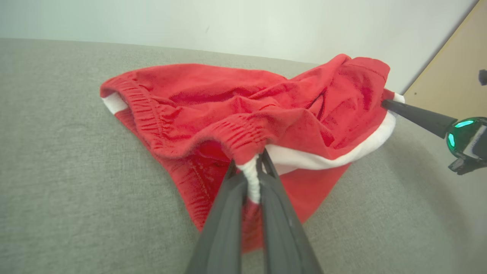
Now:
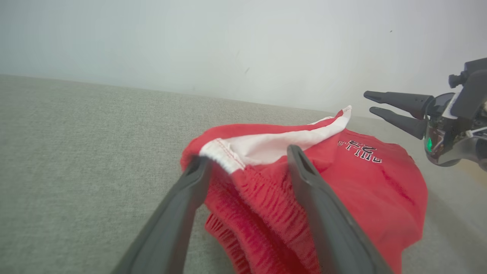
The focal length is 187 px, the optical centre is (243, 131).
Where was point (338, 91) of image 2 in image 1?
[294, 42]
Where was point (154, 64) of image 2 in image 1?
[121, 29]
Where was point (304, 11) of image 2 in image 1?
out of view
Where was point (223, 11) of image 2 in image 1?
out of view
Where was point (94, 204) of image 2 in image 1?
[82, 86]
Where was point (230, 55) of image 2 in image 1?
[187, 14]
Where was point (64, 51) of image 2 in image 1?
[40, 25]
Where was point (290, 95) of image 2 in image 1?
[251, 50]
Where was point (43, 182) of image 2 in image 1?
[47, 78]
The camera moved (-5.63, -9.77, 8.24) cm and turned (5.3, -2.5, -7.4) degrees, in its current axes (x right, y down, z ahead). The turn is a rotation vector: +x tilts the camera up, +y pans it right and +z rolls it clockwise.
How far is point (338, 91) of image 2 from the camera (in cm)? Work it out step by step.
Same point in image 1: (294, 42)
Lens distortion: small
Corrected for the turn = (294, 42) rotated by (-5.3, 2.5, 7.4) degrees = (311, 69)
Disparity in x = 311 - 338 = -27 px
Pixels from centre = 311 - 243 = 68 px
Depth = (focal length * move right - pixels from centre * move ahead) / disparity = (187 * (-5.63) - 68 * 8.24) / (-27) = (-1052.81 - 560.32) / (-27) = -1613.13 / (-27) = 59.7 cm
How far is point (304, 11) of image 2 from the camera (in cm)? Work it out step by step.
Same point in image 1: out of view, so can't triangulate
Depth: about 41.5 cm
